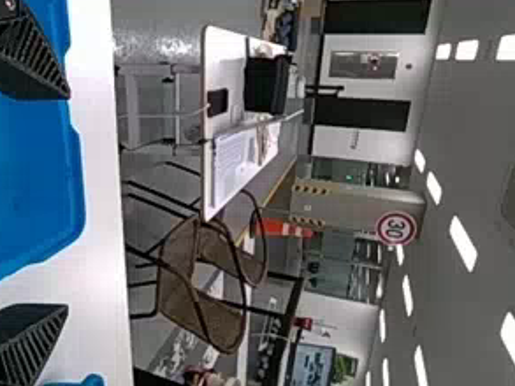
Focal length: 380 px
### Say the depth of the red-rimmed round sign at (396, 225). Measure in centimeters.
I'd estimate 468.2 centimeters.

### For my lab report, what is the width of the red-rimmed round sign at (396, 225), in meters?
Something like 0.442 meters.

